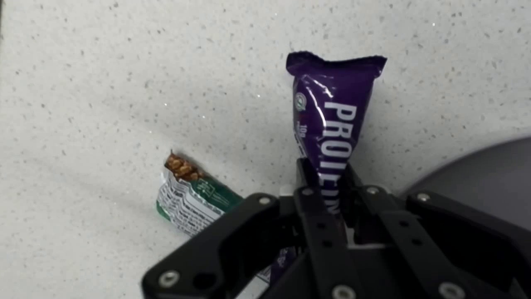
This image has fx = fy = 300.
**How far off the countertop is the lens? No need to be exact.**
It's 20cm up.

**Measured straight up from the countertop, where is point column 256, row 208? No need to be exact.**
Its height is 10cm.

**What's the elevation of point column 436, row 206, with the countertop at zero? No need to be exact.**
It's 10cm up.

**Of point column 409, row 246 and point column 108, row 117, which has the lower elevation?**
It's point column 108, row 117.

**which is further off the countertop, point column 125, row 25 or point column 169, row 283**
Point column 169, row 283 is higher.

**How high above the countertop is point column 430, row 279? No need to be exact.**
It's 14cm up.

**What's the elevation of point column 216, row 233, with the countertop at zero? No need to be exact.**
It's 12cm up.

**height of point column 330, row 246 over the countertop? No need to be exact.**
It's 13cm up.

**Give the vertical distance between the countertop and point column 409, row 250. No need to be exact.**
It's 13cm up.

